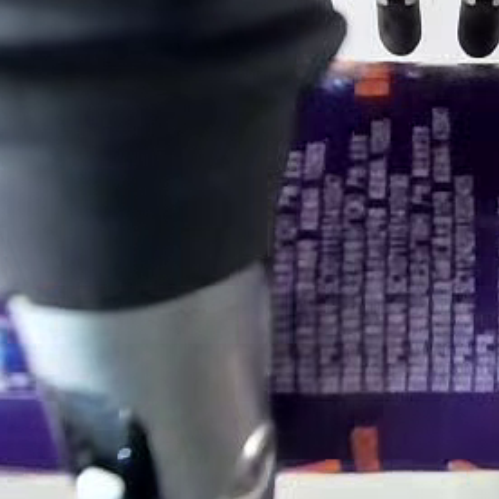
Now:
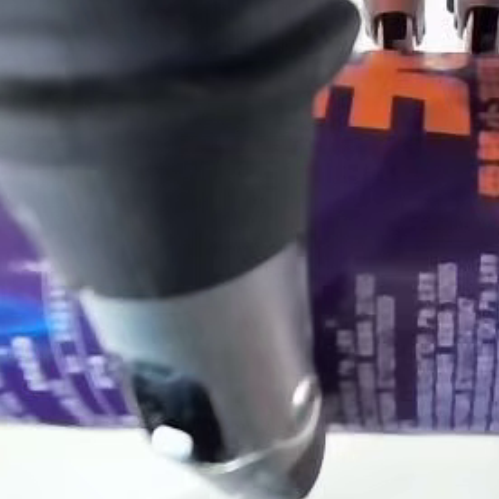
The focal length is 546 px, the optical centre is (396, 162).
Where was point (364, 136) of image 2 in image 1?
moved
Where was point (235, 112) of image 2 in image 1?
on the gripper
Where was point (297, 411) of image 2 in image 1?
on the gripper
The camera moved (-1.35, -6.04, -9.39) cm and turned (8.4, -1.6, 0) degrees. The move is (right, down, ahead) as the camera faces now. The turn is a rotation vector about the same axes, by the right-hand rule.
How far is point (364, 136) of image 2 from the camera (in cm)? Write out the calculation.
Match in image 1: it moved, so can't triangulate
Estimated depth ≈ 9.6 cm
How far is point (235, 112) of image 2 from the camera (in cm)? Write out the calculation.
Match in image 1: it moves with the camera, so can't triangulate
Estimated depth ≈ 5.2 cm
